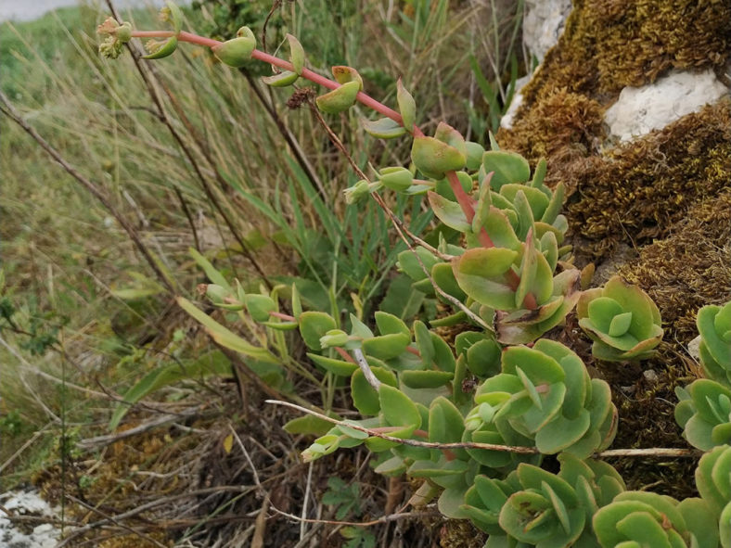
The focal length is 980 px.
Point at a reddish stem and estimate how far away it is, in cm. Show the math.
Location: (363, 100)
Edge pixels: (134, 31), (535, 303)
Size in pixels = sqrt((535 - 134)**2 + (303 - 31)**2) = 485 px
Actual size ~ 19.4 cm
Distance from the camera = focal length * actual size / size in pixels = 980 * 19.4 / 485 = 39.2 cm
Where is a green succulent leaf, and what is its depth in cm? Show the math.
Location: (406, 106)
Edge pixels: (399, 78), (412, 132)
Size in pixels = sqrt((412 - 399)**2 + (132 - 78)**2) = 56 px
Actual size ~ 2.2 cm
Distance from the camera = focal length * actual size / size in pixels = 980 * 2.2 / 56 = 38.5 cm
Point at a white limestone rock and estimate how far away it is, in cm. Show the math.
Location: (661, 103)
Edge pixels: (607, 123), (719, 81)
Size in pixels = sqrt((719 - 607)**2 + (123 - 81)**2) = 120 px
Actual size ~ 6.4 cm
Distance from the camera = focal length * actual size / size in pixels = 980 * 6.4 / 120 = 52.3 cm
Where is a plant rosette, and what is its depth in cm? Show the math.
Location: (541, 406)
Edge pixels: (467, 415), (609, 399)
Size in pixels = sqrt((609 - 467)**2 + (415 - 399)**2) = 143 px
Actual size ~ 5.5 cm
Distance from the camera = focal length * actual size / size in pixels = 980 * 5.5 / 143 = 37.7 cm
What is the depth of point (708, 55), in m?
0.52
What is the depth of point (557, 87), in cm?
58.6
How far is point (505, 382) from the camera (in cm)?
36.9
